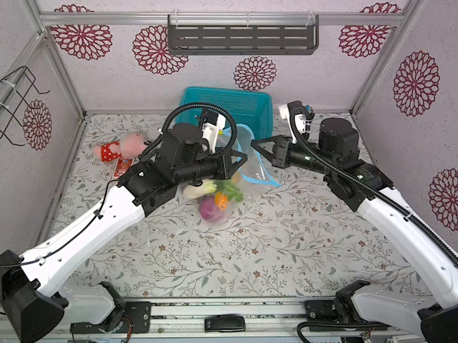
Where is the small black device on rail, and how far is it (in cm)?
(214, 322), 72.3 cm
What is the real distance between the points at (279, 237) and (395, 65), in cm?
73.8
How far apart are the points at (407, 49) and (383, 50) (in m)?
0.083
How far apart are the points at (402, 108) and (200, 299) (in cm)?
90.5
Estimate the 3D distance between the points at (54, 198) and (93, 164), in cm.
17.7
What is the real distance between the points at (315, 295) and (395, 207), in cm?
43.7
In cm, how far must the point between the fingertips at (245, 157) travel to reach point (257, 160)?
3.9
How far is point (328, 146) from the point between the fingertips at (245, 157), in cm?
18.6
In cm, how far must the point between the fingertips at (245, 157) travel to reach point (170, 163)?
22.3
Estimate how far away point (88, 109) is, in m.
1.285
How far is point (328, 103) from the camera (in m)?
1.265
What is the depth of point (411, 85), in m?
0.954
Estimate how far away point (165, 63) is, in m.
1.104
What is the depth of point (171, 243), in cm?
88.5
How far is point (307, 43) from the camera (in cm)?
95.5
